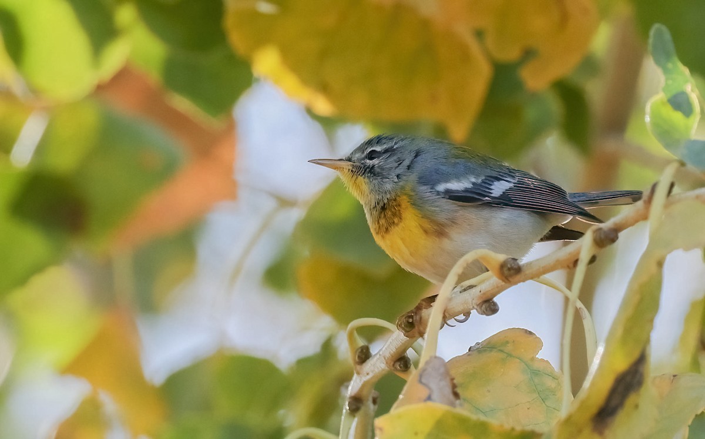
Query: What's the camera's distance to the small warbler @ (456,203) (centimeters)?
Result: The small warbler @ (456,203) has a depth from the camera of 36.2 cm.
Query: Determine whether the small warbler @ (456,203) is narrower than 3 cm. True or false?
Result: false
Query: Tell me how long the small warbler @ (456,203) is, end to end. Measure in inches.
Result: The true length of the small warbler @ (456,203), not its pixel size, is 4.1 in.
